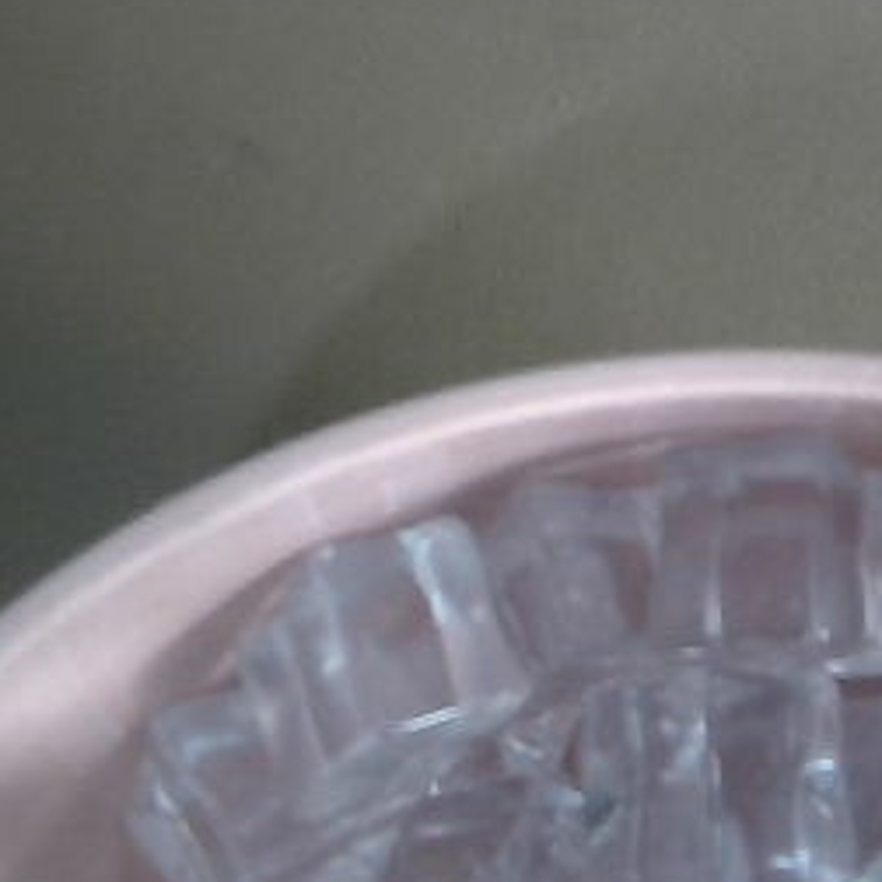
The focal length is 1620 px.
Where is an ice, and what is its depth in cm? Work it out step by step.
Position in the image: (785, 540)
Opposite edges: (782, 647), (799, 441)
Apparent span = sqrt((799 - 782)^2 + (647 - 441)^2) = 207 px
Physical span ≈ 2.2 cm
Depth = focal length * physical span / apparent span = 1620 * 2.2 / 207 = 17.2 cm
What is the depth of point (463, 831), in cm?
17.4
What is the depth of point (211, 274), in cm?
23.2
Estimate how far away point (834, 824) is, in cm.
16.6
